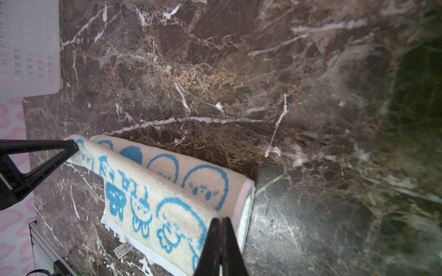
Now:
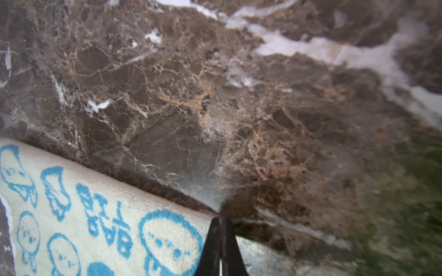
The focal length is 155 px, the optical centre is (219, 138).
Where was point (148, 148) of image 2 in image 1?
[208, 26]
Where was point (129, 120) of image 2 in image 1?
[193, 12]
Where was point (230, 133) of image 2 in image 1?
out of view
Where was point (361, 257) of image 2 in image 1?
[376, 25]
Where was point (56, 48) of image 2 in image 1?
out of view
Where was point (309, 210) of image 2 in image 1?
[332, 10]
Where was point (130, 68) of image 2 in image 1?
out of view
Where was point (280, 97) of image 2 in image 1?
out of view
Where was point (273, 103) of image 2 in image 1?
out of view
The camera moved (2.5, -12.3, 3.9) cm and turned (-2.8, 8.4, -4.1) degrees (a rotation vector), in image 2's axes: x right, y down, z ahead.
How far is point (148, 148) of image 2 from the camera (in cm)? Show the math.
Same point in image 1: (208, 26)
Lens distortion: small, but non-square pixels can throw off triangulation
Estimated depth ~ 11.1 cm
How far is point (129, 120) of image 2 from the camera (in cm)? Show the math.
Same point in image 1: (193, 12)
Lens distortion: small, but non-square pixels can throw off triangulation
Estimated depth ~ 11.3 cm
